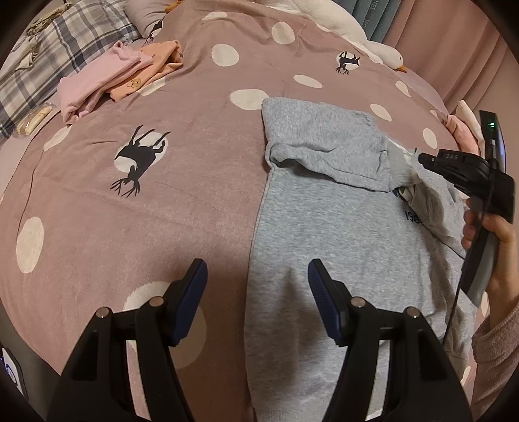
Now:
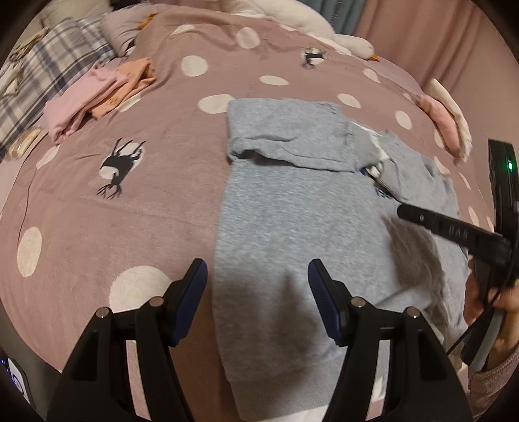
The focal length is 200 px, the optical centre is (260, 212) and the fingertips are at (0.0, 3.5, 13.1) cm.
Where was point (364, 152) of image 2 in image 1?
[398, 171]
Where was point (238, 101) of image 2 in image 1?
[274, 100]
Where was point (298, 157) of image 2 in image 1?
[338, 172]
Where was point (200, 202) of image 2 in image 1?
[232, 212]
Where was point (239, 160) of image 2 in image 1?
[277, 168]
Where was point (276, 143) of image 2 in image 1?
[317, 154]
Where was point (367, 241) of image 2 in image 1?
[397, 268]
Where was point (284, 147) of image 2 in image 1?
[325, 159]
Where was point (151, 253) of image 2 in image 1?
[174, 269]
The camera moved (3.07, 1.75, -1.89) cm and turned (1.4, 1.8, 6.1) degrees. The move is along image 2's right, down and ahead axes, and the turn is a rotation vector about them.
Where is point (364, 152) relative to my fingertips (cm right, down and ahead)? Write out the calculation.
In image 1: (398, 171)
Lens distortion: too large to triangulate
Depth ≈ 26.0 cm
Right of the camera ≈ 15.5 cm
Down from the camera ≈ -9.0 cm
From the fingertips = (right, down, depth) - fingertips = (15.5, -9.0, 26.0) - (0.0, 3.5, 13.1) = (15.5, -12.5, 12.9) cm
Would closing now pinch that exact spot? no
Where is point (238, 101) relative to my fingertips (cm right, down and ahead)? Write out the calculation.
In image 1: (274, 100)
Lens distortion: too large to triangulate
Depth ≈ 27.7 cm
Right of the camera ≈ -3.4 cm
Down from the camera ≈ -17.3 cm
From the fingertips = (right, down, depth) - fingertips = (-3.4, -17.3, 27.7) - (0.0, 3.5, 13.1) = (-3.4, -20.8, 14.6) cm
Would closing now pinch that exact spot? no
